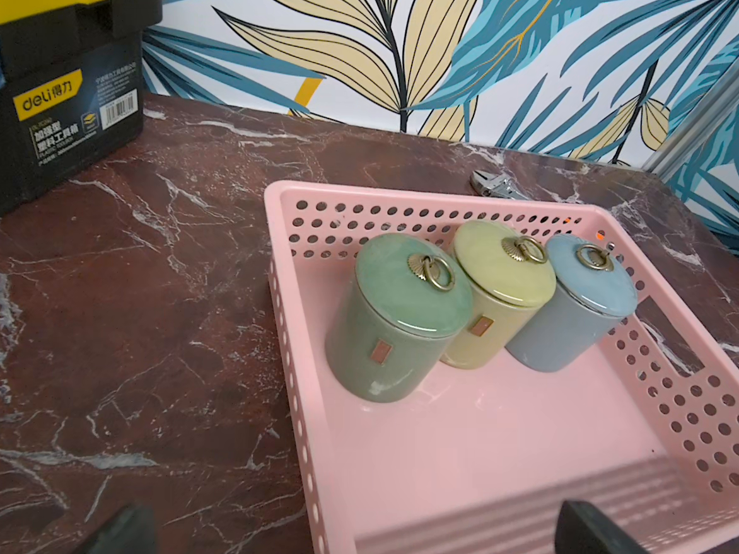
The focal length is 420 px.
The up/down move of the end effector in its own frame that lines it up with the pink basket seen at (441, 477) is 15.3 cm down.
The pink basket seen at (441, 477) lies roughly 21.3 cm from the fingertips.
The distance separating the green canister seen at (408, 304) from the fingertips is 16.1 cm.
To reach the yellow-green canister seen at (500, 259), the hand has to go right.
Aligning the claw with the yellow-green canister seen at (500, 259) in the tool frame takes 10.2 cm to the right and 3.4 cm down.
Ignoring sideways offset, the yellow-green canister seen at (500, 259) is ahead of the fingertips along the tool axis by 20.8 cm.
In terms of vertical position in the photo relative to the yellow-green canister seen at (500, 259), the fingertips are further down.
